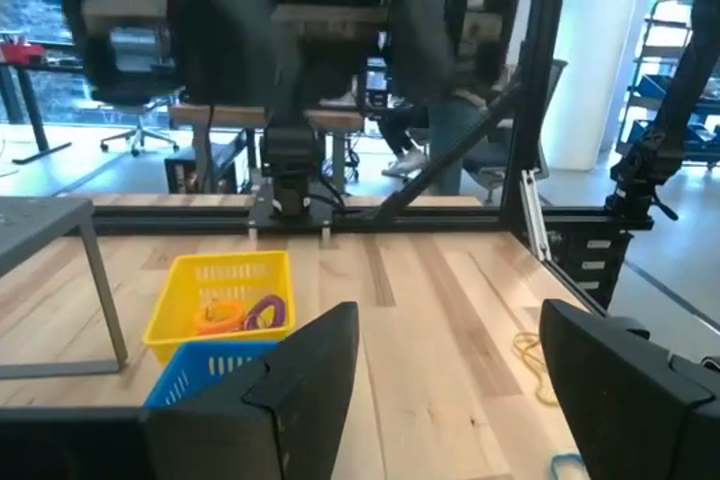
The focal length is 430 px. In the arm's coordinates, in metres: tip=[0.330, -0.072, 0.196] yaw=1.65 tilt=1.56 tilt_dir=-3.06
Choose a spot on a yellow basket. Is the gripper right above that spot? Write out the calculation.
Yellow basket: pixel (243, 278)
Spot straight below the gripper: below the image
Error right in the image ≈ -0.190 m
Error up in the image ≈ 0.330 m
Image right, in the arm's axes = (cos(yaw), sin(yaw)) = (cos(1.65), sin(1.65)) = (-0.079, 0.997)
Image up, in the arm's axes = (-sin(yaw), cos(yaw)) = (-0.997, -0.079)
Move = error right * image right + error up * image up = -0.190 * (-0.079, 0.997) + 0.330 * (-0.997, -0.079) = (-0.314, -0.216) m
Goal = tip + move = (0.330, -0.072) + (-0.314, -0.216) = (0.016, -0.288) m
Length of the move = sqrt((-0.314)^2 + (-0.216)^2) = 0.381 m
Lined up (within 0.02 m)? 0.381 >= 0.02, so no
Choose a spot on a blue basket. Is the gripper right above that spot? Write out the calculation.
Blue basket: pixel (204, 360)
Spot straight below the gripper: below the image
Error right in the image ≈ -0.162 m
Error up in the image ≈ 0.177 m
Image right, in the arm's axes = (cos(yaw), sin(yaw)) = (cos(1.65), sin(1.65)) = (-0.079, 0.997)
Image up, in the arm's axes = (-sin(yaw), cos(yaw)) = (-0.997, -0.079)
Move = error right * image right + error up * image up = -0.162 * (-0.079, 0.997) + 0.177 * (-0.997, -0.079) = (-0.164, -0.175) m
Goal = tip + move = (0.330, -0.072) + (-0.164, -0.175) = (0.166, -0.247) m
Length of the move = sqrt((-0.164)^2 + (-0.175)^2) = 0.240 m
Lined up (within 0.02 m)? 0.240 >= 0.02, so no
